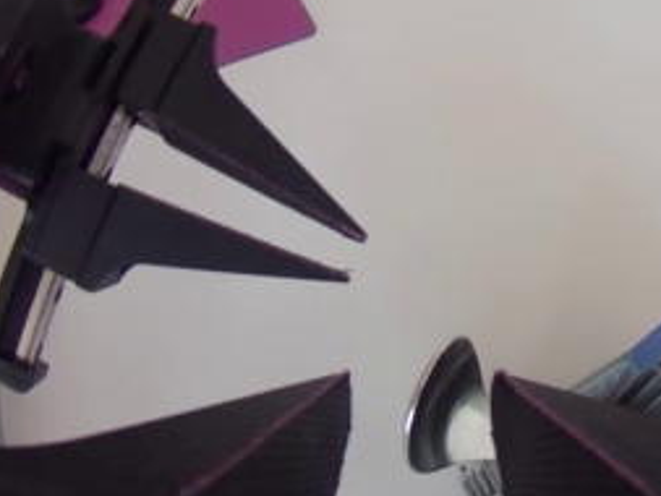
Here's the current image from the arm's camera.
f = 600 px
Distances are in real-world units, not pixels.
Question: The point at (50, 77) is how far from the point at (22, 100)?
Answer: It's about 1.1 cm.

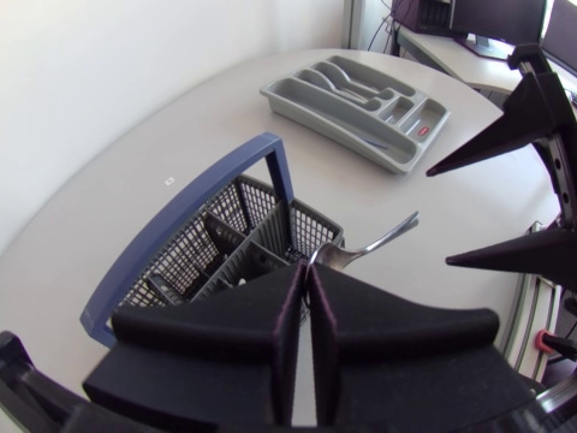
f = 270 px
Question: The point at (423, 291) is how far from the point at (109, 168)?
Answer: It's about 65.6 cm.

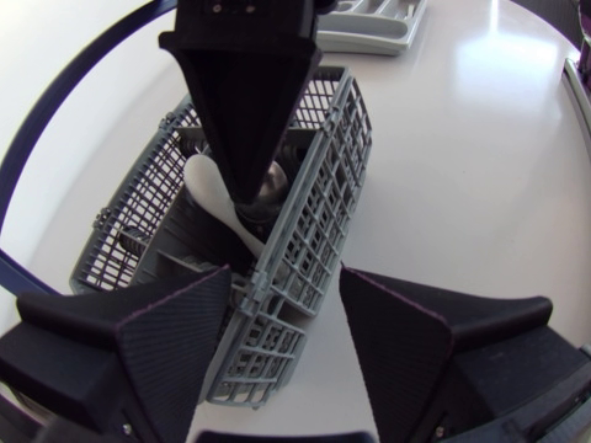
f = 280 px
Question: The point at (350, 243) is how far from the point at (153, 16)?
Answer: It's about 22.0 cm.

